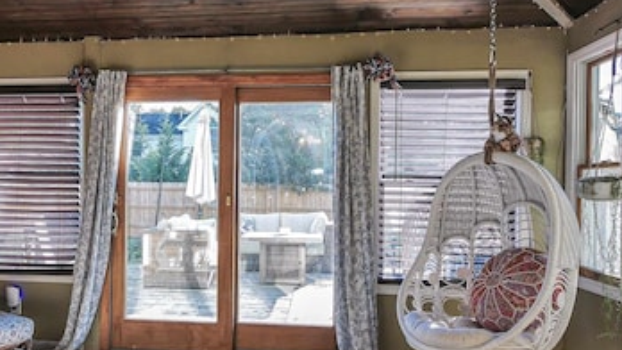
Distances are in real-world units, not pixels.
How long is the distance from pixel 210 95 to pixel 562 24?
2.60 metres

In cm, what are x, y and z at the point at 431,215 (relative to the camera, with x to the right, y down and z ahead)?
(67, 23, 333)

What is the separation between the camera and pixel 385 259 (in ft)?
14.4

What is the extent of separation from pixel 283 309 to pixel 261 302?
7.0 inches

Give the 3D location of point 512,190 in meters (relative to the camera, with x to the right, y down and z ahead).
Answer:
(1.14, 0.09, 3.43)

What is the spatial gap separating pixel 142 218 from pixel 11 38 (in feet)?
5.97

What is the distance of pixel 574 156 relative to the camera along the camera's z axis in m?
4.19

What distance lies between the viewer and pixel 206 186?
4.46m

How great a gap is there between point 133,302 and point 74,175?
1131 millimetres

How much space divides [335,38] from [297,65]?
0.34m

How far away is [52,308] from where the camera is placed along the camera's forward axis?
4.45m

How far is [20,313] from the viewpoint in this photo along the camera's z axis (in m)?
4.39

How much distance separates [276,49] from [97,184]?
1733mm

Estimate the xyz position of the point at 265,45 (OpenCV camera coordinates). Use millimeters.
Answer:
(-364, -992, 4467)

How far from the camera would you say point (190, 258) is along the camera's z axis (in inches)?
177

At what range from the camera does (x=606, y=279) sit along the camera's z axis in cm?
375

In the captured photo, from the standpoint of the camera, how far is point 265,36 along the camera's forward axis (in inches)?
176

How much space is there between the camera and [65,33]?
4.48 m
